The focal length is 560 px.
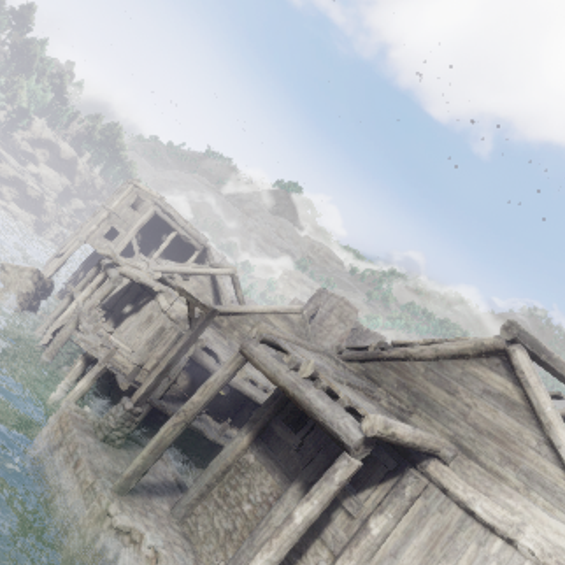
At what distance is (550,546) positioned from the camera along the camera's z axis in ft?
30.7

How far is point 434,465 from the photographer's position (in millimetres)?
11406

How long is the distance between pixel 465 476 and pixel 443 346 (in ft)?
9.43

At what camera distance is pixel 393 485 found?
1155 cm

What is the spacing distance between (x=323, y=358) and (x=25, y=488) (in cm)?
804

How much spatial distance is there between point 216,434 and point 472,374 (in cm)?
1264

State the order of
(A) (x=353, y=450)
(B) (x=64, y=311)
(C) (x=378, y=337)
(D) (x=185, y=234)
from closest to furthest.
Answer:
1. (A) (x=353, y=450)
2. (B) (x=64, y=311)
3. (D) (x=185, y=234)
4. (C) (x=378, y=337)

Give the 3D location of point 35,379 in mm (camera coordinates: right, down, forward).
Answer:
(-9393, 3737, 21438)

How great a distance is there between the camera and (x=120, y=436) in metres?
15.8

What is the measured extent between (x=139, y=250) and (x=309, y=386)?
33148 mm

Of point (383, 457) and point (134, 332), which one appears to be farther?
point (134, 332)

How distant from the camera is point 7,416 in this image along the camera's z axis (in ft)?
55.5

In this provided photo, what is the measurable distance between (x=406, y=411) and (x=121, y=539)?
700cm

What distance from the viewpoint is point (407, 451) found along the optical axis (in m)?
11.9

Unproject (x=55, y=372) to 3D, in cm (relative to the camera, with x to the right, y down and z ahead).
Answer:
(-958, 384, 2372)

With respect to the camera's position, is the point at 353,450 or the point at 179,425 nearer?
the point at 353,450

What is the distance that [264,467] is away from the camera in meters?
14.1

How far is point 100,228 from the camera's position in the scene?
39.4 m

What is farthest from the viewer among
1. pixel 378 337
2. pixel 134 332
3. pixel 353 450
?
pixel 378 337

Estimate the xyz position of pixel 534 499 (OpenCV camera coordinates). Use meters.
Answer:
(4.56, 3.93, 10.07)

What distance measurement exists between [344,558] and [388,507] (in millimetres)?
1324

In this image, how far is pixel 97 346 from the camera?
21.4 meters
